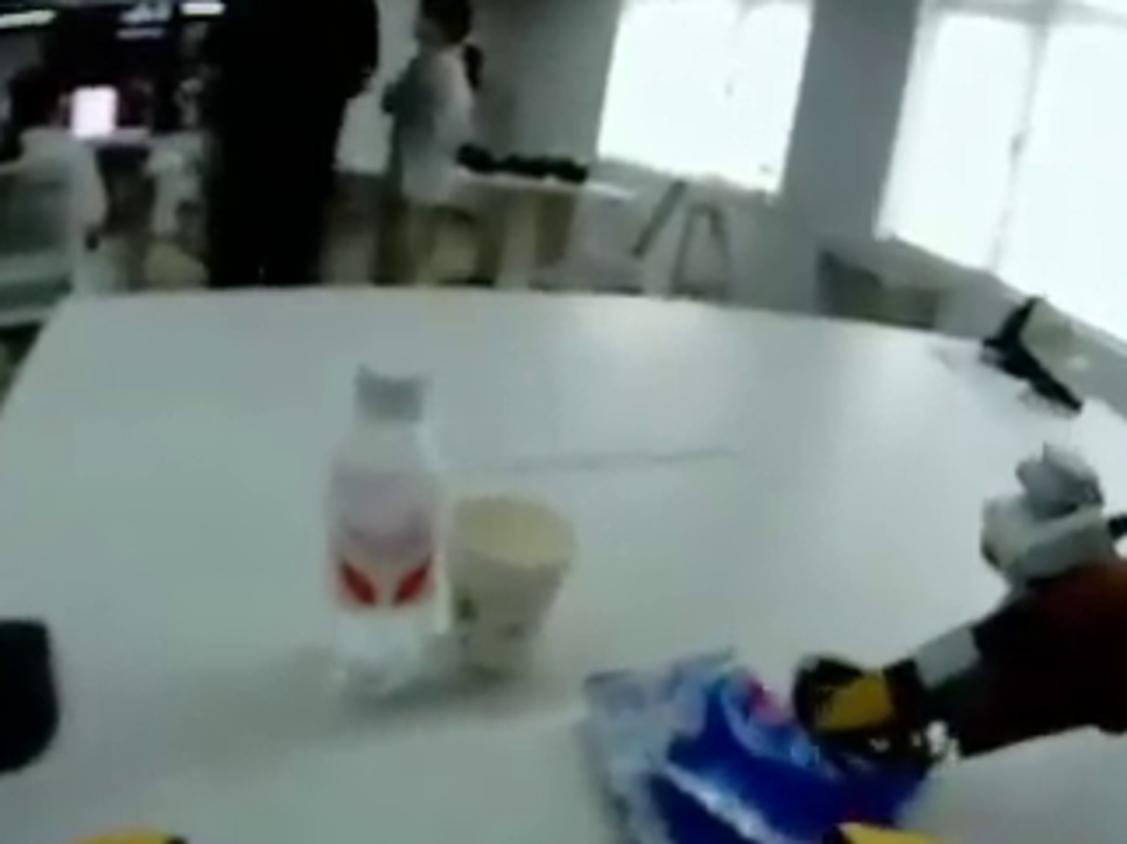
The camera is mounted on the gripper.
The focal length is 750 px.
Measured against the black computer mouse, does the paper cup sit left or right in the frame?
right
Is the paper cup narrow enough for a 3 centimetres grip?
no
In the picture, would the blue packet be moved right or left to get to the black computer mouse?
left
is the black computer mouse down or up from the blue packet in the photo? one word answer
up
